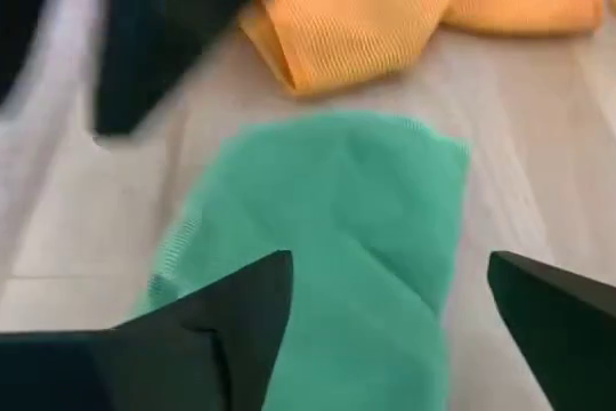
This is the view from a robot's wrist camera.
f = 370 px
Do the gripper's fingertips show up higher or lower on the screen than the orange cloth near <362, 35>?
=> Lower.
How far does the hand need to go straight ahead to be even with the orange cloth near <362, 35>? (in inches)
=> About 4.6 in.
